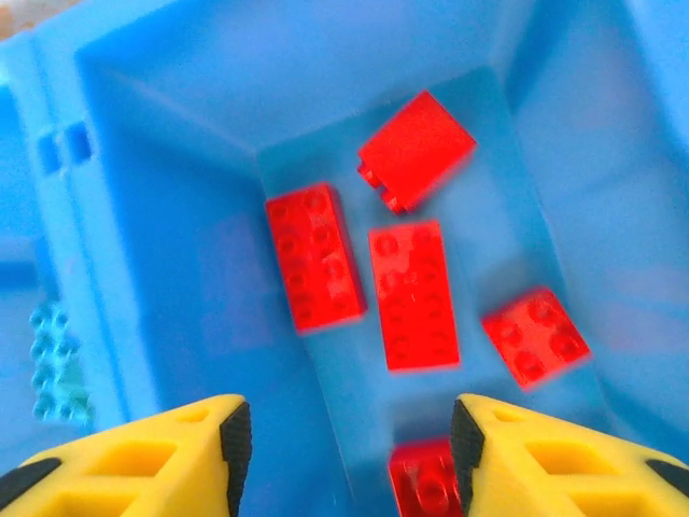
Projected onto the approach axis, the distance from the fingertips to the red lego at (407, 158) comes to 10.5 centimetres.
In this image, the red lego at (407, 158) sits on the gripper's right.
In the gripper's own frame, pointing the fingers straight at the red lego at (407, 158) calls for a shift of 2.4 centimetres to the right and 3.2 centimetres up.
